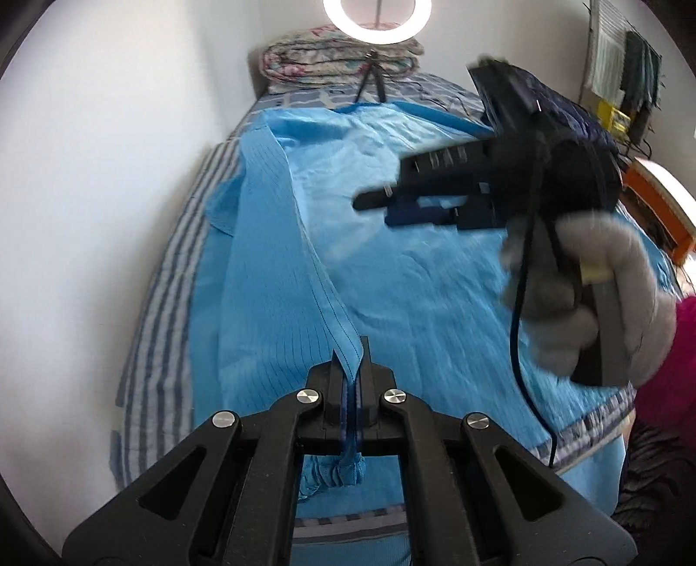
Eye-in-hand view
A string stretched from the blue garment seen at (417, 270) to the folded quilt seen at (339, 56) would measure 1142 mm.
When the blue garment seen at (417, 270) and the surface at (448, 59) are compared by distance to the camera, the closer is the blue garment seen at (417, 270).
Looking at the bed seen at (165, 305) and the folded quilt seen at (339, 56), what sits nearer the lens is the bed.
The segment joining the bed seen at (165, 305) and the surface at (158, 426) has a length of 151 mm.
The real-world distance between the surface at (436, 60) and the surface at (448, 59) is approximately 97 mm.
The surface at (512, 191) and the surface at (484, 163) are 20 mm apart.
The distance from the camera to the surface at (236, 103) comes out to 725 mm.
